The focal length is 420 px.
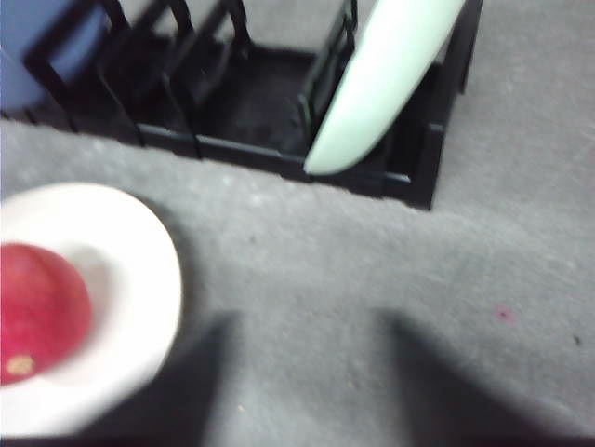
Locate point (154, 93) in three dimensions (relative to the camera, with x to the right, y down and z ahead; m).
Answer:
(-0.122, -0.104, 0.341)

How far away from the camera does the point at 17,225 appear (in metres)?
0.304

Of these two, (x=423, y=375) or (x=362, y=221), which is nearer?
(x=423, y=375)

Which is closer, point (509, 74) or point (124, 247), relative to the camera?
point (124, 247)

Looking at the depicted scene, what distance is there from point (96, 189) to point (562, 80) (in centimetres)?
34.4

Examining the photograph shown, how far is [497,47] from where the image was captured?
1.092 ft

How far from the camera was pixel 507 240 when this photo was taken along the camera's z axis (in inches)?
10.03

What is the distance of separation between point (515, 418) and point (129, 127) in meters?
0.324

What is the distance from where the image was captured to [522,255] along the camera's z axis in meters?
0.249

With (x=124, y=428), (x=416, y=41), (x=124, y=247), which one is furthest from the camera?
(x=124, y=247)

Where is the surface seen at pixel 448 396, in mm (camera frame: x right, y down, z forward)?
(27, 32, 79)

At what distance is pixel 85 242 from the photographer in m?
0.306

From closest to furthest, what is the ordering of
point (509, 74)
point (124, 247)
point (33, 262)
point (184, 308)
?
point (33, 262) < point (184, 308) < point (124, 247) < point (509, 74)

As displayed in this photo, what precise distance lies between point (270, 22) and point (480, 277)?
29.8cm

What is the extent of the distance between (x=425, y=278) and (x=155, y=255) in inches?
6.73

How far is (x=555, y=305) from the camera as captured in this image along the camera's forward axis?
0.232 m

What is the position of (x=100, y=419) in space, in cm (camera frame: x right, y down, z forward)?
(-3.4, 3.3, 7.1)

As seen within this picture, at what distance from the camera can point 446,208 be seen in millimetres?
272

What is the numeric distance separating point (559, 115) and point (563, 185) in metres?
0.058

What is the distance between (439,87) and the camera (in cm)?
22.3

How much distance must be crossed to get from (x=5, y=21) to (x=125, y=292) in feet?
0.635

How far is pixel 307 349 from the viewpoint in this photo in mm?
243

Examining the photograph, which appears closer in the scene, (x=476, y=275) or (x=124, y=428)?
(x=124, y=428)
